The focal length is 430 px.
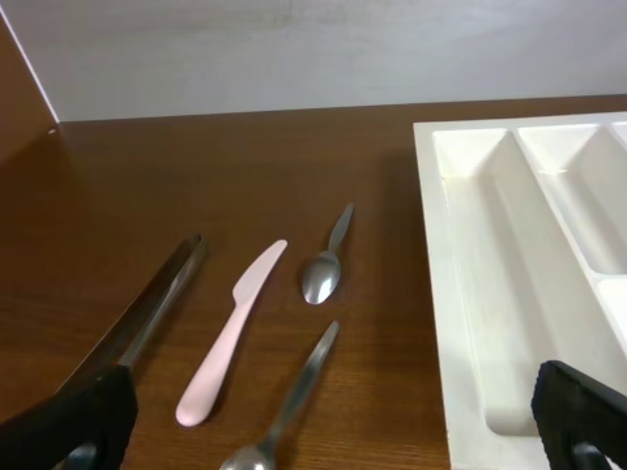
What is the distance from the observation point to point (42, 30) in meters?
0.600

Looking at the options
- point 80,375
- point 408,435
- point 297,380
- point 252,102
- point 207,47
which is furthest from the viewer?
point 252,102

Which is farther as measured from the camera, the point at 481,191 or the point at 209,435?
the point at 481,191

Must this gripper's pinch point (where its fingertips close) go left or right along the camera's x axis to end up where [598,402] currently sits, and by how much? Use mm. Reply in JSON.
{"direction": "right", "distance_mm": 46}

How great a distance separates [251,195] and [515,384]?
305 millimetres

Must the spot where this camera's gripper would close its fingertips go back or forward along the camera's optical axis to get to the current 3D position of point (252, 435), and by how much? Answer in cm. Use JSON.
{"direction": "forward", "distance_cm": 15.1}

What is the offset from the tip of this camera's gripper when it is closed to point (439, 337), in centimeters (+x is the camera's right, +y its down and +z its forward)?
(6.2, 2.0, 12.3)

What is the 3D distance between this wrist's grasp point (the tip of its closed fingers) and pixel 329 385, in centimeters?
17.8

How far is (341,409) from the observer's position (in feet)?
0.821

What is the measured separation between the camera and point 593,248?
325mm

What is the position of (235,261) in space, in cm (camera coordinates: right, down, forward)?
(-6.7, 2.3, 37.0)

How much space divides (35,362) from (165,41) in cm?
44.6

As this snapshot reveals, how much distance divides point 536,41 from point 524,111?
0.087 meters

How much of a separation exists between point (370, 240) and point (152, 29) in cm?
43.9

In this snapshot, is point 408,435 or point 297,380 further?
point 297,380

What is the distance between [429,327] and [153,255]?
25.2cm

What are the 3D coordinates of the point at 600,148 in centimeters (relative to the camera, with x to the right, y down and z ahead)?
(26.4, -8.0, 37.4)

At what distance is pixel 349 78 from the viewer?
577 millimetres

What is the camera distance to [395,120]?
547 mm

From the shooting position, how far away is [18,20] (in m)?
0.596

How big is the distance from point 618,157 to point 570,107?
201mm

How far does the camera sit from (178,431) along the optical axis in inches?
10.00

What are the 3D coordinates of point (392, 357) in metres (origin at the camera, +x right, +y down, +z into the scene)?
(0.051, 0.079, 0.272)

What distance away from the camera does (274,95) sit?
0.608 metres

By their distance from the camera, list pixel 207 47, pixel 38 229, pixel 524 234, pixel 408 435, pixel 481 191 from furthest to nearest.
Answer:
pixel 207 47 > pixel 38 229 > pixel 481 191 > pixel 524 234 > pixel 408 435

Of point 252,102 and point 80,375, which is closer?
point 80,375

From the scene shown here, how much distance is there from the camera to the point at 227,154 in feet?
1.735
